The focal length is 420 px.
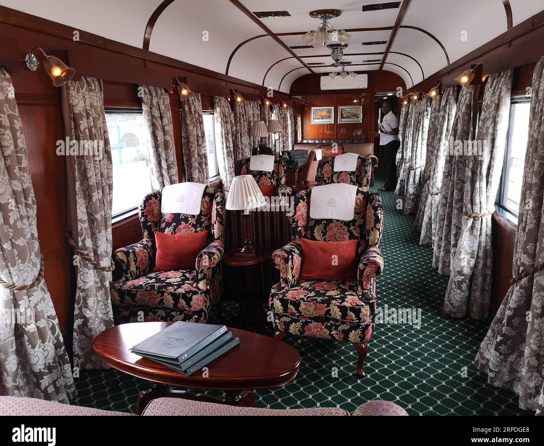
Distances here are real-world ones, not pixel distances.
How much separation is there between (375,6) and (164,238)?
11.8 feet

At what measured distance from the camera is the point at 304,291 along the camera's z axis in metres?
3.16

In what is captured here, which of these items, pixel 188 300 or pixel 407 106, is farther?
pixel 407 106

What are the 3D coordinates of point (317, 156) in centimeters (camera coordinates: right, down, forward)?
(109, -158, 996)

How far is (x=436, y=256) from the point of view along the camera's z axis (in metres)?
5.05

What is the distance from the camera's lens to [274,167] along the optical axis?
23.4ft

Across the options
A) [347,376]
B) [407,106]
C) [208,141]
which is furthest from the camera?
[407,106]

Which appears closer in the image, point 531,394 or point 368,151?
point 531,394

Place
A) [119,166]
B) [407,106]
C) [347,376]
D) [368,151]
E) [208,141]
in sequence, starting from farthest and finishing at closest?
[368,151], [407,106], [208,141], [119,166], [347,376]

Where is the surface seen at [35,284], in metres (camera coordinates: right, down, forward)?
(-1.45, 0.38, 2.56)

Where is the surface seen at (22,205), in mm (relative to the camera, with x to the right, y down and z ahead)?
(-1482, -106, 2480)

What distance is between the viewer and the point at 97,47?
343 cm

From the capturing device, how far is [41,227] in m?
2.88

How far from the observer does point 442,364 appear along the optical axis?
10.2ft

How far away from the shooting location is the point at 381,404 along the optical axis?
3.77ft

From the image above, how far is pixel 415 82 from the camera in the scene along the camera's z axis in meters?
9.79

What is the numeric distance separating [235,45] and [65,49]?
3.68 metres

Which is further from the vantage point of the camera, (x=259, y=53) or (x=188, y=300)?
(x=259, y=53)

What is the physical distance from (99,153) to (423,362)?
294cm

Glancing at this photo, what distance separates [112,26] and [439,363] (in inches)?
151

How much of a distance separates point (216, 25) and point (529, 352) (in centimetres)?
457

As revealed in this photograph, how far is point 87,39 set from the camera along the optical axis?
10.8 ft
